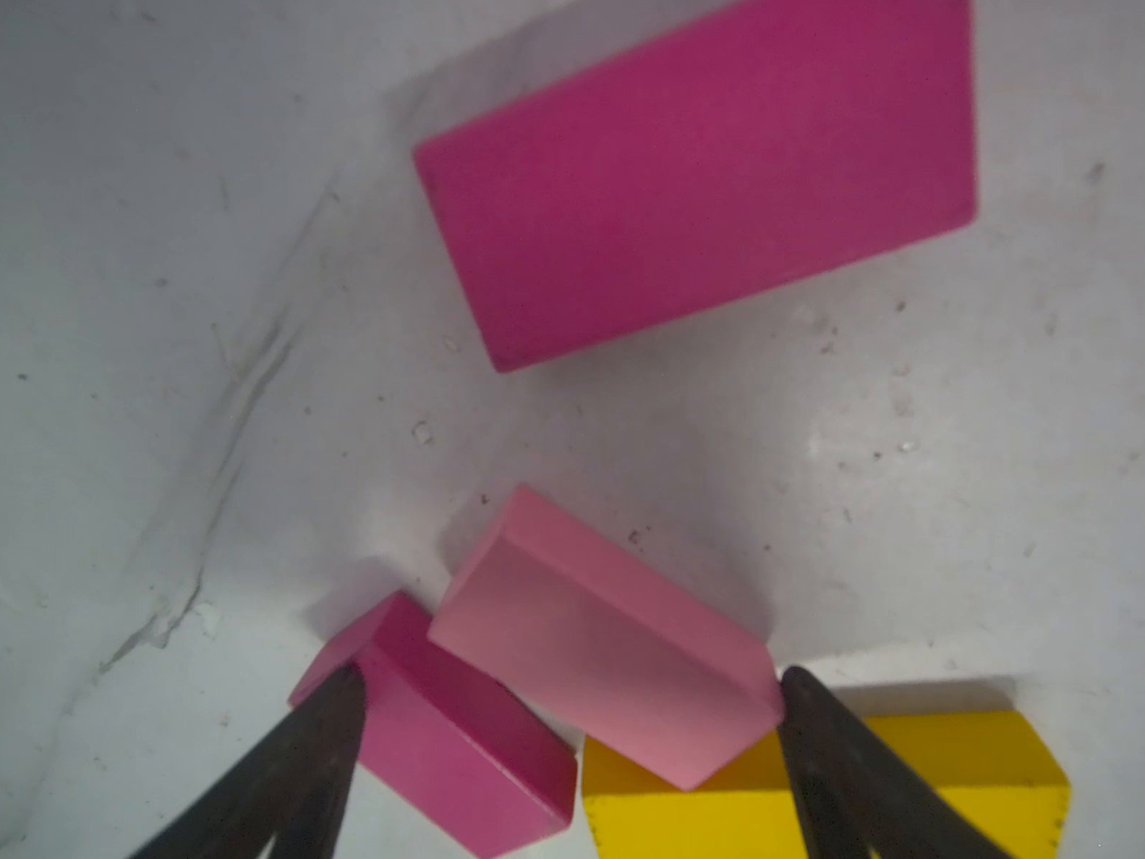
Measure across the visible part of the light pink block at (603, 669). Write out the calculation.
Real span ≈ 3.2 cm
Opposite edges: (568, 723), (664, 578)
Span in the image = sqrt((664 - 568)^2 + (723 - 578)^2) = 174 px
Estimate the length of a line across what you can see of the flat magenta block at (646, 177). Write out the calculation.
Real span ≈ 5.9 cm
Opposite edges: (446, 243), (971, 72)
Span in the image = sqrt((971 - 446)^2 + (243 - 72)^2) = 552 px
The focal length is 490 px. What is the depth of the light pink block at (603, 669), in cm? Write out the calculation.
Distance = focal length * real span / span in the image = 490 * 3.2 / 174 = 9.0 cm
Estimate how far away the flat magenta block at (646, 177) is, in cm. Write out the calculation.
Distance = focal length * real span / span in the image = 490 * 5.9 / 552 = 5.2 cm
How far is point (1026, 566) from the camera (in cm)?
8.7
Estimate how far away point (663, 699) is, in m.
0.090
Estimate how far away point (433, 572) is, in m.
0.101
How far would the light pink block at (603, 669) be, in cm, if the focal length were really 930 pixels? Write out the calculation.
Distance = focal length * real span / span in the image = 930 * 3.2 / 174 = 17.1 cm
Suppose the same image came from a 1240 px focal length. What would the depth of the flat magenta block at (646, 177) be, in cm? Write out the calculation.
Distance = focal length * real span / span in the image = 1240 * 5.9 / 552 = 13.3 cm
